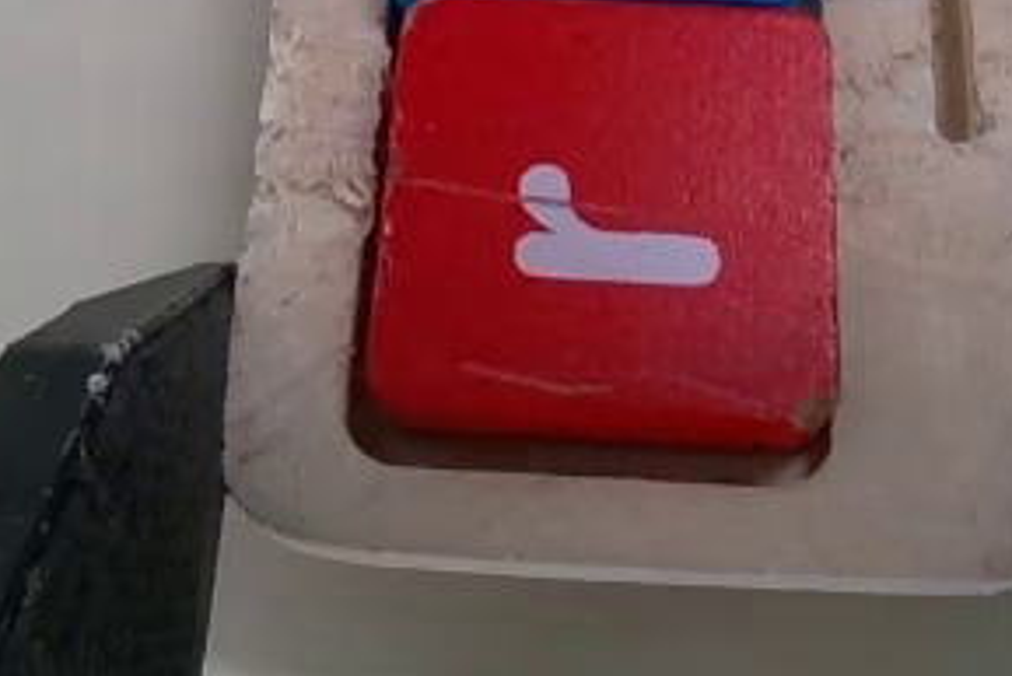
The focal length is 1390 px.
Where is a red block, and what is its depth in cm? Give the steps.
Location: (611, 264)
Edges: (385, 208), (836, 234)
Span in pixels = √((836 - 385)² + (234 - 208)²) = 452 px
Physical span ≈ 3.0 cm
Depth = focal length × physical span / span in pixels = 1390 × 3.0 / 452 = 9.2 cm
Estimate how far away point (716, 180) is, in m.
0.093
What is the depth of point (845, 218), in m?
0.096
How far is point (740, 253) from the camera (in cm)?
9.1
